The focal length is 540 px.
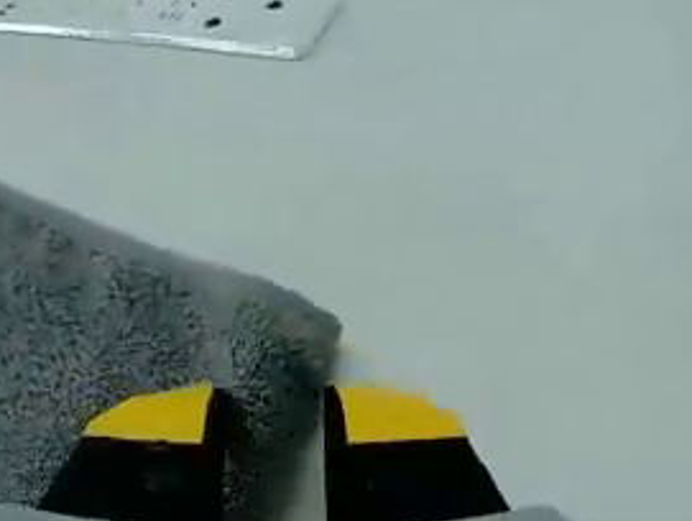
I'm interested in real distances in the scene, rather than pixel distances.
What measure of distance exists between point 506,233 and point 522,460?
0.232 ft

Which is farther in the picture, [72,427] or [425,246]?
[425,246]

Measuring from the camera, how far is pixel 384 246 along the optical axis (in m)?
0.17

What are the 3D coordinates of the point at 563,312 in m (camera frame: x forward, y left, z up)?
(0.148, -0.063, -0.017)

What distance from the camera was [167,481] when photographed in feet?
0.26

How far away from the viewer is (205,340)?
14.1 centimetres

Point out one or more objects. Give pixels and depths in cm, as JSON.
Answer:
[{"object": "white flat strip", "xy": [159, 21], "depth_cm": 26.2}, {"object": "table", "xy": [565, 111], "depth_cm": 19.1}]

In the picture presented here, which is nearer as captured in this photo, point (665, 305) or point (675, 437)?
point (675, 437)

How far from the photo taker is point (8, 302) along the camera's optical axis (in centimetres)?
15.8

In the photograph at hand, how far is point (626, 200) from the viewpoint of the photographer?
16.6cm

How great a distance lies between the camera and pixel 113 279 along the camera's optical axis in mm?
158

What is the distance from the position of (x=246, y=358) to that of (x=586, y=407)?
9.1 centimetres

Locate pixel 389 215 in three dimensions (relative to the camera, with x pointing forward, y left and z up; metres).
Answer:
(0.174, -0.014, 0.014)

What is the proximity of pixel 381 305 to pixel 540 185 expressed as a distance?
6.8cm

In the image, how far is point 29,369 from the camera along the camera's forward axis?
0.14m

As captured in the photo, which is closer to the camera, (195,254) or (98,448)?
(98,448)

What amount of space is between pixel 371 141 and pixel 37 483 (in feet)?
0.52

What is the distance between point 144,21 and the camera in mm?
264
